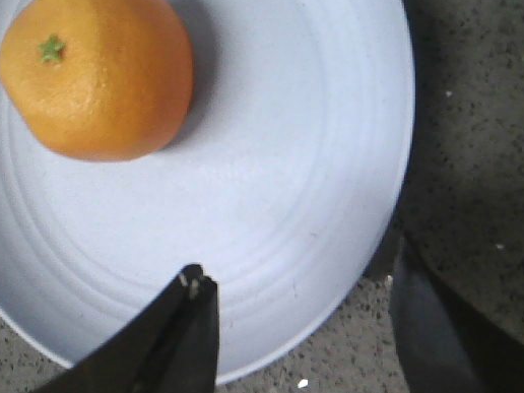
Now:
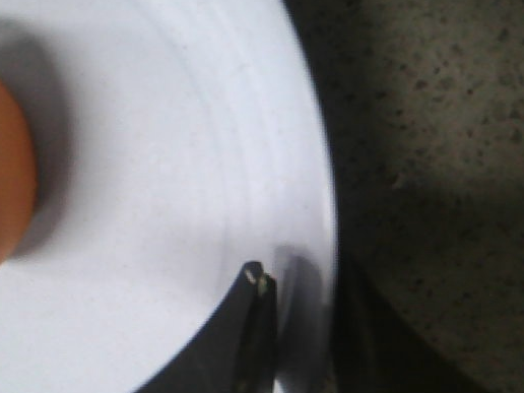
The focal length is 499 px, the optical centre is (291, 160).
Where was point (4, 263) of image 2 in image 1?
[152, 153]
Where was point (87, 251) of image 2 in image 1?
[214, 144]
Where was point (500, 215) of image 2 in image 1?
[497, 114]
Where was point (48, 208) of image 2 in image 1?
[188, 114]
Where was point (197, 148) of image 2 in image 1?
[303, 71]
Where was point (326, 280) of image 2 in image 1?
moved
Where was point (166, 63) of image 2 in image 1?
[287, 16]
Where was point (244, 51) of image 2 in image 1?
[348, 3]
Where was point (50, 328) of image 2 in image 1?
[177, 202]
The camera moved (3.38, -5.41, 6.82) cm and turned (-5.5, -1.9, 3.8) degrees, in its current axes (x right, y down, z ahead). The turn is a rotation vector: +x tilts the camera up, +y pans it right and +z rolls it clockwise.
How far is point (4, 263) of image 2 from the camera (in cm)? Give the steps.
Same point in image 1: (152, 153)
Lens distortion: small
Without the rotation = (152, 153) rotated by (5.5, 1.9, -3.8) degrees = (167, 114)
Parallax in x = 167 − 4 = 163 px
Pixels from centre = 167 − 291 = -124 px
Depth = (focal length × move right − pixels from centre × move ahead) / parallax = (499 × 3.38 − (-124) × 6.82) / 163 = (1686.62 − (-845.68)) / 163 = 2532.3 / 163 = 15.5 cm
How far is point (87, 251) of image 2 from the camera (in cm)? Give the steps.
Same point in image 1: (214, 144)
Lens distortion: small
Without the rotation = (214, 144) rotated by (5.5, 1.9, -3.8) degrees = (228, 101)
Parallax in y = 101 − 251 = -150 px
Pixels from centre = 101 − 160 = -59 px
Depth = (focal length × move down − pixels from centre × move ahead) / parallax = (499 × (-5.41) − (-59) × 6.82) / (-150) = (-2699.59 − (-402.38)) / (-150) = -2297.21 / (-150) = 15.3 cm
